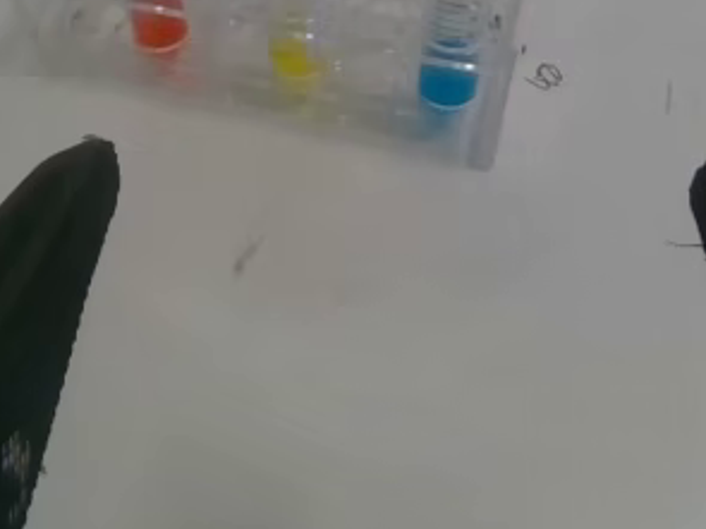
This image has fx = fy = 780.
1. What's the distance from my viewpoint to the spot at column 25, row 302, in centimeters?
Looks like 8.9 cm.
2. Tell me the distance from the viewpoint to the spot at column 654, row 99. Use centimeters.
About 39.5 cm from the camera.
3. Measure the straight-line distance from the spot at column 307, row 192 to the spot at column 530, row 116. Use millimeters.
That's roughly 120 mm.
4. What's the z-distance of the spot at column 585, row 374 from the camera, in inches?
Depth: 13.0 in.
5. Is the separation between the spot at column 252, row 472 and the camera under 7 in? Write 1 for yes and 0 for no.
0
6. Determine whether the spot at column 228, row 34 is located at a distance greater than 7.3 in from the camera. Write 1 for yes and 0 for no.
1
